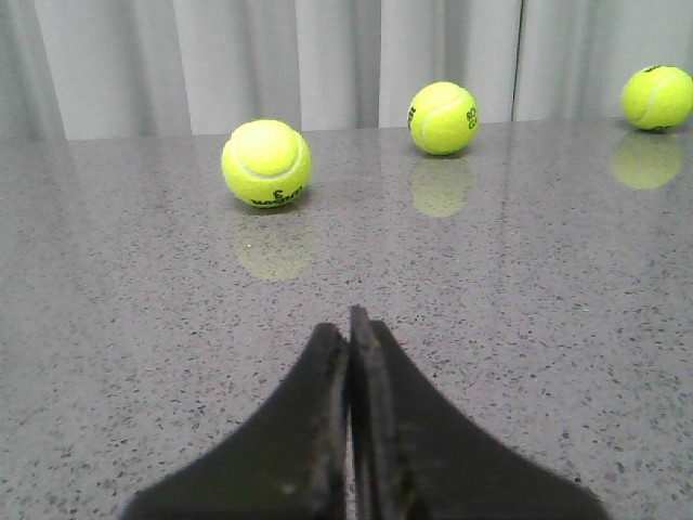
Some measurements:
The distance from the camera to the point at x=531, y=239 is 34.4 centimeters.
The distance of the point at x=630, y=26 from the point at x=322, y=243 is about 48.7 centimeters.
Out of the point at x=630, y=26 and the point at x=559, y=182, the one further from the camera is the point at x=630, y=26.
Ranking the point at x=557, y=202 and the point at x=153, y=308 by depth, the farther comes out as the point at x=557, y=202.
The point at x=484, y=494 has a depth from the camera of 5.9 centimeters.
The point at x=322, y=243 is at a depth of 36.2 centimeters.
